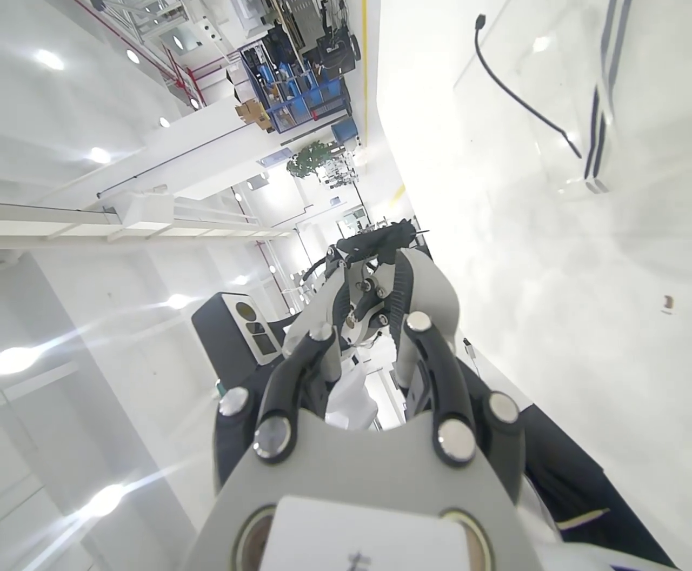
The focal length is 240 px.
Please tell me the depth of the tray near [547, 161] as seen from the camera.
[1] 16.4 centimetres
[2] 8.9 centimetres
[3] 2.6 centimetres
[4] 4.8 centimetres
[1]
So which is further, the spot at pixel [523, 230] or the spot at pixel [326, 309]?
[1] the spot at pixel [523, 230]
[2] the spot at pixel [326, 309]
[1]
What depth would a depth sensor at the camera report for the spot at pixel [145, 375]?
[1] 615.6 centimetres
[2] 353.0 centimetres
[2]
Let me know the depth of the spot at pixel [172, 99].
[1] 504.9 centimetres
[2] 1050.2 centimetres
[3] 2184.4 centimetres
[4] 4543.4 centimetres
[1]
Say the depth of the spot at pixel [606, 50].
[1] 3.1 centimetres
[2] 5.9 centimetres
[3] 10.9 centimetres
[3]
how far between the spot at pixel [172, 99] and the tray near [547, 161]
[1] 392.3 centimetres
[2] 1358.5 centimetres
[3] 730.0 centimetres
[4] 210.8 centimetres
[3]
Give me the depth of the spot at pixel [625, 254].
[1] 6.8 centimetres
[2] 13.6 centimetres
[2]
